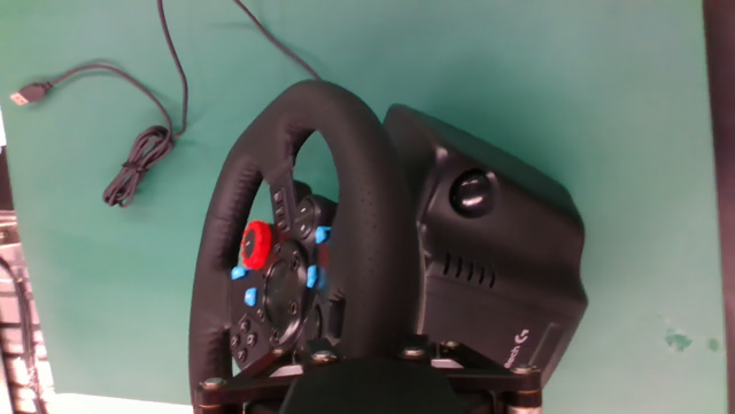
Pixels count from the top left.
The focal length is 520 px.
<question>Give me the depth of pixel 393,33. Tell me briefly.</question>
<answer>Estimated at 45.0cm.</answer>
<question>Work out whether pixel 82,291 or pixel 663,107 is the more distant one. Tell me briefly.</question>
<answer>Pixel 82,291 is the farther one.</answer>
<question>How far is pixel 82,291 to pixel 663,107? Tell me briefly.</question>
<answer>Around 61.6cm, point to point.</answer>
<question>Can you tell how far pixel 152,182 is from the camera? Tell me briefly.</question>
<answer>Depth: 54.3cm.</answer>
<question>Quick one: pixel 240,22 nearer the lens than pixel 688,71? True or false?</question>
<answer>false</answer>
<question>depth of pixel 688,377
Tell me briefly.</question>
<answer>Roughly 44.7cm.</answer>
<question>Please give distance of pixel 240,22 from pixel 152,182. Tell me briefly.</question>
<answer>Roughly 19.0cm in a straight line.</answer>
